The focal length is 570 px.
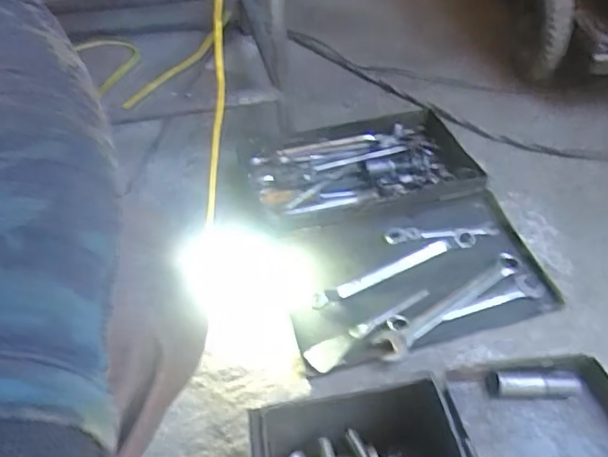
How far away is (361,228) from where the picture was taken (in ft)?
2.544

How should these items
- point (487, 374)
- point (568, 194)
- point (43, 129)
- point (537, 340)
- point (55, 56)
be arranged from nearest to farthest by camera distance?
point (43, 129) < point (55, 56) < point (487, 374) < point (537, 340) < point (568, 194)

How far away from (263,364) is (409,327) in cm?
17.6

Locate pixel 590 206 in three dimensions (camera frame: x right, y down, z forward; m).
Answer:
(0.415, -0.032, 0.827)

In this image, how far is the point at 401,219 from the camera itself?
2.576 feet

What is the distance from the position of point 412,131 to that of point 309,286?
14.10 inches

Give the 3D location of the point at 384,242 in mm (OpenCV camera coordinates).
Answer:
(108, 19, 765)

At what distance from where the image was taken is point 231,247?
77.8cm

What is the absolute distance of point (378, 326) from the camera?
26.82 inches

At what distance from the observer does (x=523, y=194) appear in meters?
0.850

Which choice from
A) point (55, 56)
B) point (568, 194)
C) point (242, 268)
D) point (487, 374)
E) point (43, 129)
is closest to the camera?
point (43, 129)

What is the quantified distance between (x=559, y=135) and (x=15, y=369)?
0.960m

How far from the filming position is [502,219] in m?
0.792

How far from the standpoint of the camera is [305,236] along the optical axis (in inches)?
30.30

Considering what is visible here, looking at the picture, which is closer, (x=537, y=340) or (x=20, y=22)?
(x=20, y=22)

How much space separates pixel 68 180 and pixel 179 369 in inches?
5.25

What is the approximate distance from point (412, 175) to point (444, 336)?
286 mm

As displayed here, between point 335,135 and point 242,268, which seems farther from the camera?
point 335,135

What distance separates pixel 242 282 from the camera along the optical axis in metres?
0.738

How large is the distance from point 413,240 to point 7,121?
0.620m

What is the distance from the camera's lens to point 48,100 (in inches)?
8.59

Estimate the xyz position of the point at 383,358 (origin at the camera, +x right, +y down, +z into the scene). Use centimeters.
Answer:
(9.0, 14.6, 64.1)

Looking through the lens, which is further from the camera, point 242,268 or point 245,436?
point 242,268
